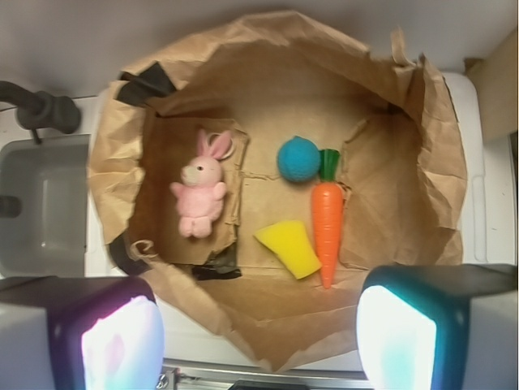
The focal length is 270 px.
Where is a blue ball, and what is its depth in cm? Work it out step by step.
Pixel: (298, 158)
Edges: (299, 136), (299, 182)
Apparent size = 182 - 136 = 46 px
Physical size ≈ 4.0 cm
Depth = focal length * physical size / apparent size = 270 * 4.0 / 46 = 23.5 cm
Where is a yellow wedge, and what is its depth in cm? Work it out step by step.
Pixel: (289, 249)
Edges: (276, 223), (299, 278)
Apparent size = sqrt((299 - 276)^2 + (278 - 223)^2) = 60 px
Physical size ≈ 5.3 cm
Depth = focal length * physical size / apparent size = 270 * 5.3 / 60 = 23.9 cm
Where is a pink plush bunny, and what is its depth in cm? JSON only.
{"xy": [201, 196], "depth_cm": 24.1}
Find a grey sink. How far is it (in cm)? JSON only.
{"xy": [40, 202], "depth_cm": 36.9}
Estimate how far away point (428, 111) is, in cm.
14.9
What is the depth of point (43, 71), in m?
0.261
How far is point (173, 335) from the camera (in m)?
0.268
